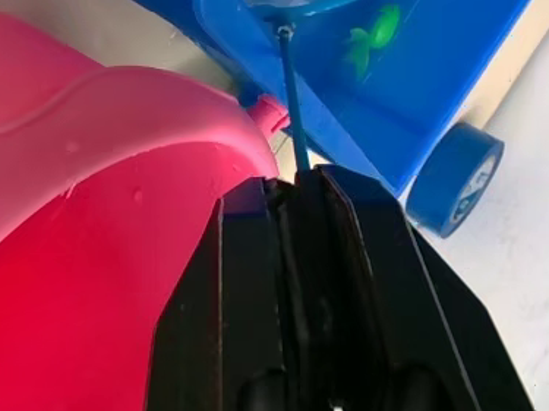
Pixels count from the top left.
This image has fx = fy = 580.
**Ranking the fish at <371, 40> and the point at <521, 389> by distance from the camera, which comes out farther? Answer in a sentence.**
Of the two, the fish at <371, 40> and the point at <521, 389>, the farther is the fish at <371, 40>.

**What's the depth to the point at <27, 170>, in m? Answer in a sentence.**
The camera depth at the point at <27, 170> is 0.088 m.

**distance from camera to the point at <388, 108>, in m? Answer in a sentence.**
Seen from the camera, the point at <388, 108> lies at a depth of 0.262 m.

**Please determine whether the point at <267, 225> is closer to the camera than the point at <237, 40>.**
yes

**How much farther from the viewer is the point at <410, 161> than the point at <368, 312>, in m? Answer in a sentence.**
Measured from the camera, the point at <410, 161> sits behind the point at <368, 312> by 0.194 m.

